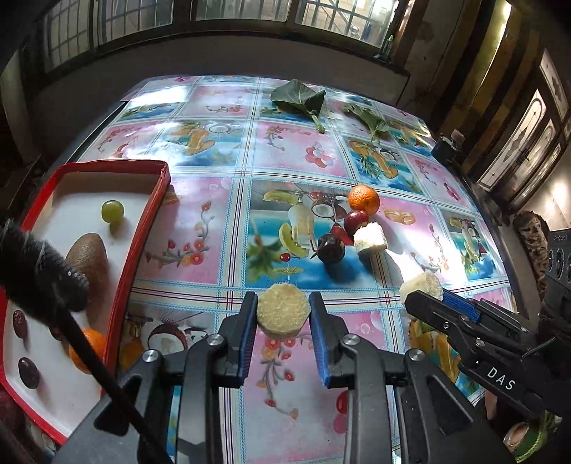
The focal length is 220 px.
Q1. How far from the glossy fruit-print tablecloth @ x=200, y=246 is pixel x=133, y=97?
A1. Around 0.455 metres, point to point.

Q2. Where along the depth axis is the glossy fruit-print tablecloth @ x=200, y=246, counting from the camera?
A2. Estimated at 0.187 metres.

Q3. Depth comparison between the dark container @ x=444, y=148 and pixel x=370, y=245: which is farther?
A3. I'd go with the dark container @ x=444, y=148.

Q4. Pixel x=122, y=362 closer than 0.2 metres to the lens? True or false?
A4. true

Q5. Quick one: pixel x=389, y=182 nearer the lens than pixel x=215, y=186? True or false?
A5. false

